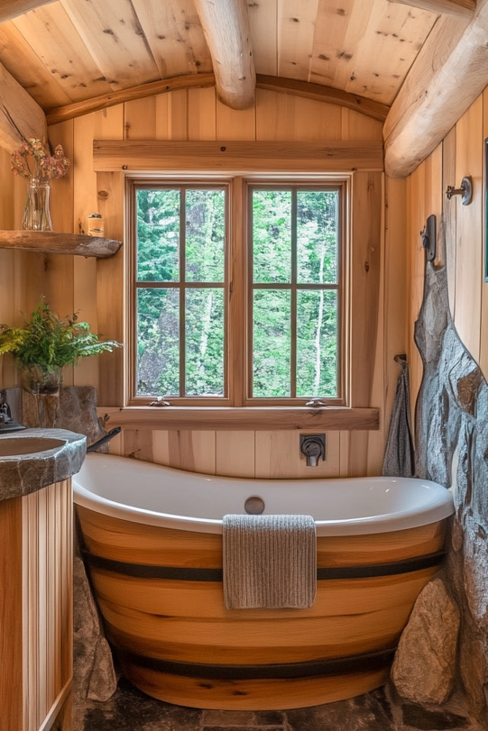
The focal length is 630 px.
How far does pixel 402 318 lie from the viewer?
122 inches

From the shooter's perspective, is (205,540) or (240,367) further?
(240,367)

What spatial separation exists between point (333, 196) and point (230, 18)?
3.78ft

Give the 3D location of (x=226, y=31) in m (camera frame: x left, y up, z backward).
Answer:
(0.06, 1.20, -2.31)

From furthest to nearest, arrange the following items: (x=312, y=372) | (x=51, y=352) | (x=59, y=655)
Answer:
1. (x=312, y=372)
2. (x=51, y=352)
3. (x=59, y=655)

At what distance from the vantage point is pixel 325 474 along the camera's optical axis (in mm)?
3074

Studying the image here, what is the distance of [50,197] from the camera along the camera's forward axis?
2953mm

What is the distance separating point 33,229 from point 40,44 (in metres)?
0.71

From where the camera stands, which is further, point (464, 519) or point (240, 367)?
point (240, 367)

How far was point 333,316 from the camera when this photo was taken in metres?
3.20

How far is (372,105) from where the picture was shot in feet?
10.00

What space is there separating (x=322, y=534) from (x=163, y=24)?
2.06 m

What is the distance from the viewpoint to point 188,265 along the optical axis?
10.4 ft

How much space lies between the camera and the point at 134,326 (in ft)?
10.4

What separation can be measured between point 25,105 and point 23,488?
1969 millimetres

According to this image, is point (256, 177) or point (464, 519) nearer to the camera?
point (464, 519)

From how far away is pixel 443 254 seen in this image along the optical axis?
257 cm

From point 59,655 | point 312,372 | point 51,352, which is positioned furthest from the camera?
point 312,372

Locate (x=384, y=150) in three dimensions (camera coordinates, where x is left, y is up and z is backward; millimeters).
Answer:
(-672, 1022, -3047)

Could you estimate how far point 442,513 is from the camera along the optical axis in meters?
2.26

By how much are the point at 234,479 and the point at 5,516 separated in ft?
5.22

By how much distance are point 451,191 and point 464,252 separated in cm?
23

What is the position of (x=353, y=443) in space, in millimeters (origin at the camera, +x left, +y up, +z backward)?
(-536, -384, -3090)
